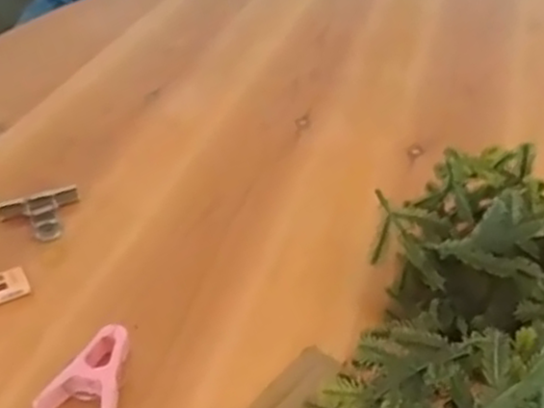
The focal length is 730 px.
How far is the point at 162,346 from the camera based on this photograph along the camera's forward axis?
0.454 metres

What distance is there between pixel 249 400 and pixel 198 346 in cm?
5.8

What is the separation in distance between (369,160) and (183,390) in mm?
283

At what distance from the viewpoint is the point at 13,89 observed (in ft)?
2.361

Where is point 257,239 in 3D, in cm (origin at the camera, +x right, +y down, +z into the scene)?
(-1.1, 2.6, 54.2)

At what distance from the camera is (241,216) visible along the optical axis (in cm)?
56.3

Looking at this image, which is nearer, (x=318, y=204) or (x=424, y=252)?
(x=424, y=252)

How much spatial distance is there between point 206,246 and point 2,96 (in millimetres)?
313

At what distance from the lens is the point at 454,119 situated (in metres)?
0.670

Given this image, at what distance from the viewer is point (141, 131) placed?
65.6 cm

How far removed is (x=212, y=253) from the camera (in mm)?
528

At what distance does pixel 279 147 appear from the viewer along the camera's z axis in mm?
636

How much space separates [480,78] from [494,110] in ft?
0.190

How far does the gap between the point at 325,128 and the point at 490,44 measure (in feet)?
0.812

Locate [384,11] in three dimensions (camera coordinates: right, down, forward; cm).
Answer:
(13.1, -22.6, 85.5)

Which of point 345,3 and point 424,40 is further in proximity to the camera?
point 345,3

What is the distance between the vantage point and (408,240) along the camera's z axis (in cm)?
47.5

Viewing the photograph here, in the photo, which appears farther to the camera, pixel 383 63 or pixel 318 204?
pixel 383 63

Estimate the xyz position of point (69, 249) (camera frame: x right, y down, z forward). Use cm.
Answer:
(-15.1, 3.4, 53.5)

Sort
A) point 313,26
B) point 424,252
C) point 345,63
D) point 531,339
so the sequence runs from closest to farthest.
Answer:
point 531,339 < point 424,252 < point 345,63 < point 313,26

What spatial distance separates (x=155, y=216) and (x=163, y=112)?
0.153 metres

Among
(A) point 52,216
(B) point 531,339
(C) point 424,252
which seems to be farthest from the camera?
(A) point 52,216

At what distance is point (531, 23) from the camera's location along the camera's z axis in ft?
2.750
